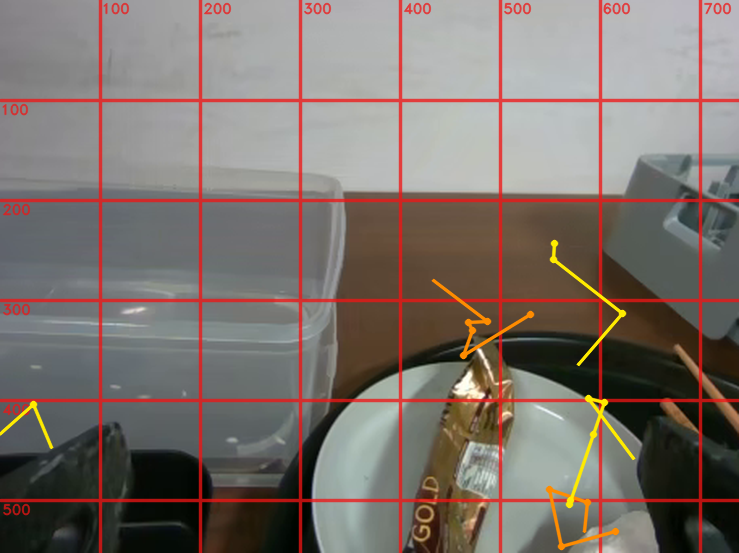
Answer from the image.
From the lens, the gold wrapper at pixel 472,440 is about 11.0 inches away.
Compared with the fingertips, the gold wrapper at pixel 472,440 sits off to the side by 1.8 inches right.
